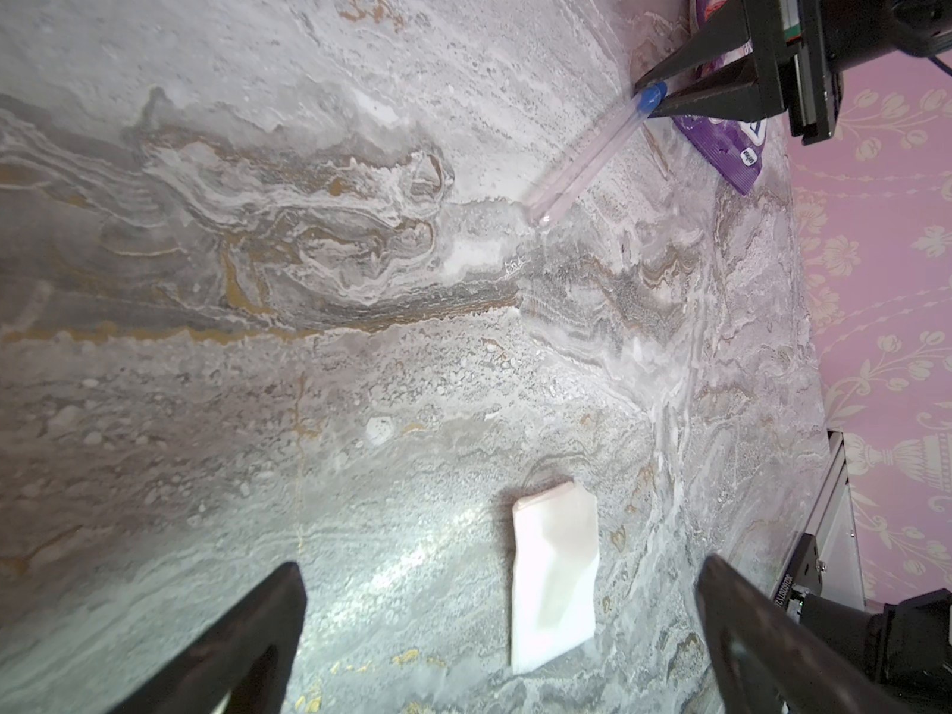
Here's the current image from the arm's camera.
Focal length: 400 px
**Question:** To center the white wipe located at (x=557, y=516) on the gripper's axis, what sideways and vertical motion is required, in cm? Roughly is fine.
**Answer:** Aligning the claw with the white wipe located at (x=557, y=516) in the gripper's frame takes 3 cm to the right and 7 cm down.

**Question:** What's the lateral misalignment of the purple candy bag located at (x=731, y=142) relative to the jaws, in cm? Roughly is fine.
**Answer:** Relative to the jaws, the side-to-side position of the purple candy bag located at (x=731, y=142) is 19 cm to the right.

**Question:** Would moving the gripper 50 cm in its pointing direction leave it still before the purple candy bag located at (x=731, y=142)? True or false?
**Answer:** False

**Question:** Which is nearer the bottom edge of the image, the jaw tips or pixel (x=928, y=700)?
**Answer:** Pixel (x=928, y=700) is nearer the bottom of the image than the jaw tips.

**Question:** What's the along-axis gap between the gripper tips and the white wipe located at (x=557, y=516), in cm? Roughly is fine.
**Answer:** Measured along the approach axis, the fingertips are short of the white wipe located at (x=557, y=516) by 8 cm.

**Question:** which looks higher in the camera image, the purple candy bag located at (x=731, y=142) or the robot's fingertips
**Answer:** The purple candy bag located at (x=731, y=142) is higher in the camera image.

